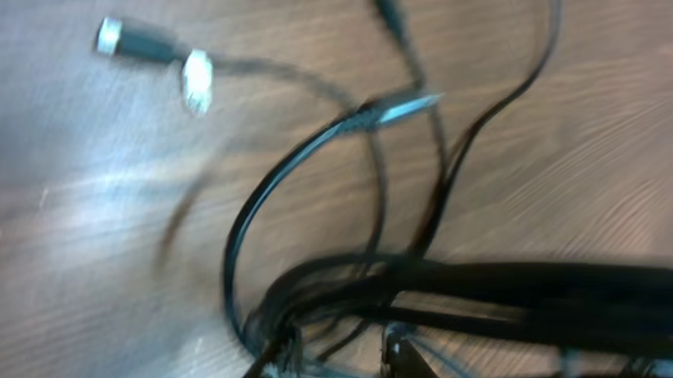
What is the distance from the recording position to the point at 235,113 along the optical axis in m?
0.20

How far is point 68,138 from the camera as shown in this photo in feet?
0.52

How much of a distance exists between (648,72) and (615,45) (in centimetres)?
11.1

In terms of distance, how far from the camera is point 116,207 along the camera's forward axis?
166mm

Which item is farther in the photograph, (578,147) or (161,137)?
(578,147)

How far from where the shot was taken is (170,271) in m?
0.18

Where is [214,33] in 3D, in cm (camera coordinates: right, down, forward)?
(-5.6, -7.1, 19.1)

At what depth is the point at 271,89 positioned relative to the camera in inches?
8.18

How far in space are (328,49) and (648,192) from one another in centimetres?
52.2

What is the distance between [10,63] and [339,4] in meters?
0.16

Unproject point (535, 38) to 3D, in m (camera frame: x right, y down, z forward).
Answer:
(0.176, -0.133, 0.359)

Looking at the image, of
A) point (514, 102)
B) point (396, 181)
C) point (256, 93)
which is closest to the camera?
point (256, 93)

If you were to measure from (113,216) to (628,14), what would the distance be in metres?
0.59

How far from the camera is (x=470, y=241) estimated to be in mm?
302

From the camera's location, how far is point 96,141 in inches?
6.40

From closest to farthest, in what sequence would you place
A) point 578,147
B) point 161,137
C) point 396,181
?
point 161,137 → point 396,181 → point 578,147

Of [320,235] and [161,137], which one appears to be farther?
[320,235]

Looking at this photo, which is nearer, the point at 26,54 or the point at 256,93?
the point at 26,54

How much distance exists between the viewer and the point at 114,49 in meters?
0.17

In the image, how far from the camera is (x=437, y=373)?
0.921 ft

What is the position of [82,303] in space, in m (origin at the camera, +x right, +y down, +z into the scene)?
(-0.099, 0.045, 0.159)

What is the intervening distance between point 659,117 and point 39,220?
69.5cm
